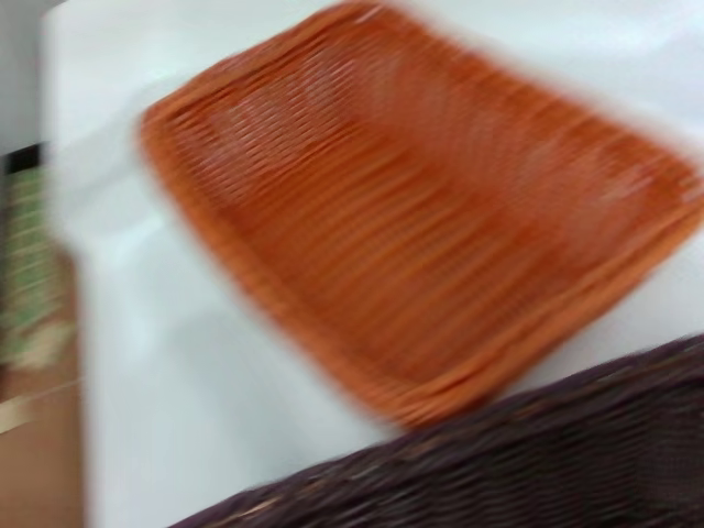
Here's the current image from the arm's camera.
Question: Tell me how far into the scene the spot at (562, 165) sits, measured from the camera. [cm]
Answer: About 41.0 cm.

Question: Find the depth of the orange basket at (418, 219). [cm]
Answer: Roughly 46.4 cm.

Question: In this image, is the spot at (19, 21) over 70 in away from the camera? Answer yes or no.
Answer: No.

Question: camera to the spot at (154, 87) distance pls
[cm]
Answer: Approximately 62.5 cm.

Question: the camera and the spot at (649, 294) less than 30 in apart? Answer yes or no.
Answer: Yes.

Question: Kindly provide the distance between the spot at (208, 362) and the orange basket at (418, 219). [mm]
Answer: roughly 171 mm

